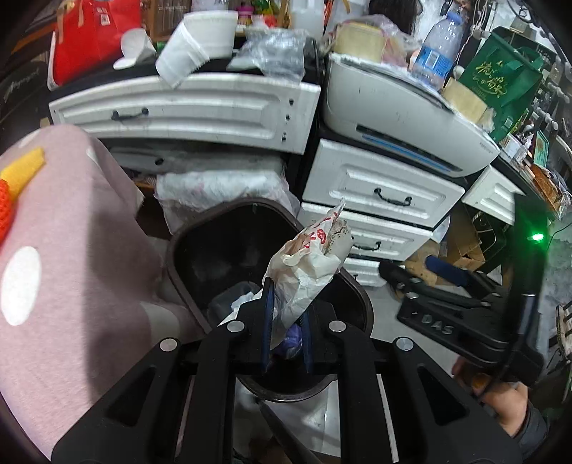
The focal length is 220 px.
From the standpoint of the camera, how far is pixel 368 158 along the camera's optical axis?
1.372 ft

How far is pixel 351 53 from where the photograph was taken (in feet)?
0.93

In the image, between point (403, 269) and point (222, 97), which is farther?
point (222, 97)

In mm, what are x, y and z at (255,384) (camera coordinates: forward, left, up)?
(201, 36, -172)

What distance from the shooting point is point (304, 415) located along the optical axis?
554 millimetres

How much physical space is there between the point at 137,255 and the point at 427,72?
539mm

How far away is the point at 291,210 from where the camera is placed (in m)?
0.53

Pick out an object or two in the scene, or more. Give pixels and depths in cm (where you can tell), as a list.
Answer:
- dark brown trash bin (186, 250): 32.0 cm
- orange net (5, 211)
- pink polka-dot table (64, 271)

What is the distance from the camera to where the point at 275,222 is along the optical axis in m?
0.38

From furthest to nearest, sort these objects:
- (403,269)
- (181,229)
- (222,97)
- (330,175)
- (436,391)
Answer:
(330,175) > (222,97) > (181,229) > (403,269) > (436,391)

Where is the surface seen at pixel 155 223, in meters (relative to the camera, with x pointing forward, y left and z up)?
(0.731, 0.503, 0.028)

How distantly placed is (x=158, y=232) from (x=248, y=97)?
663mm

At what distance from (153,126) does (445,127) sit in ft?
1.92

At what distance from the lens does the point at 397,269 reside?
16.1 cm

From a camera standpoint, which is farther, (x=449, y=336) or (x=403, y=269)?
(x=403, y=269)

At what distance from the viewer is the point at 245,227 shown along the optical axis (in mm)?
400

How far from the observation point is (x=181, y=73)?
279 mm

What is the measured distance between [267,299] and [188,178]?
482mm
